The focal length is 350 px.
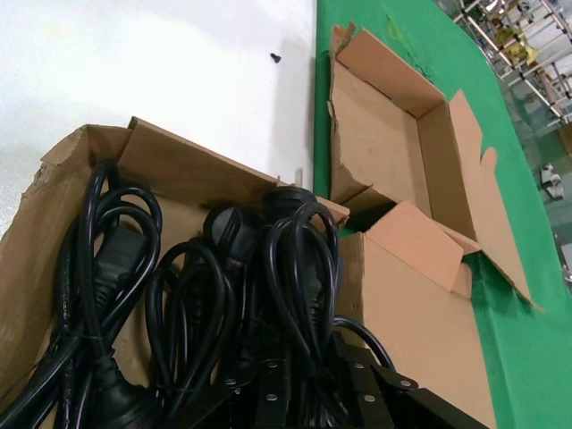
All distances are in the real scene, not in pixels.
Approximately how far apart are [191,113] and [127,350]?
196 millimetres

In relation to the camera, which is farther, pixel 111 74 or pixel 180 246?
pixel 111 74

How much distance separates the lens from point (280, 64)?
405mm

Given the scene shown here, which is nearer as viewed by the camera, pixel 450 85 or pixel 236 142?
pixel 236 142

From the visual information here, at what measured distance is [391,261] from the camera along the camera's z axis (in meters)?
0.320

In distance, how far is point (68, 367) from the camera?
16.5 cm

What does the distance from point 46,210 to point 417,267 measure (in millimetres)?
315

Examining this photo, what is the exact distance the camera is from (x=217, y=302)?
20.1 centimetres

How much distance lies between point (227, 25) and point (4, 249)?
1.060ft

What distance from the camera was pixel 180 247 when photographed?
0.729 feet

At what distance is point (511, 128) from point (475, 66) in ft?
0.569

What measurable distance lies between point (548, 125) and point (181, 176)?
5505 millimetres

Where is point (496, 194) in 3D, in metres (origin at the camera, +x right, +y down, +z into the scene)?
(0.367, -0.039, 0.612)

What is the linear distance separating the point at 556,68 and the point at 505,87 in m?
1.223

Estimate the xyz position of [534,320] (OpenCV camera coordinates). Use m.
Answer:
(0.361, 0.152, 0.505)

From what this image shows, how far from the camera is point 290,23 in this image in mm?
455

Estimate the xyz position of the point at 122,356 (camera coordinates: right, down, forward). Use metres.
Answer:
(-0.096, 0.081, 0.202)

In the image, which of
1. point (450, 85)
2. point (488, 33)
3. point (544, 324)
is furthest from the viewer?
point (488, 33)

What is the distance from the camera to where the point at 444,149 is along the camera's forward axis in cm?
48.4

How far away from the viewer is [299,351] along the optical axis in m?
0.135

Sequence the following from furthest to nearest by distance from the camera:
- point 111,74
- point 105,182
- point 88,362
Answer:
point 111,74, point 105,182, point 88,362

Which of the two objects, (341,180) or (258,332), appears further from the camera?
(341,180)

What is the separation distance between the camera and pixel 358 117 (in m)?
0.446
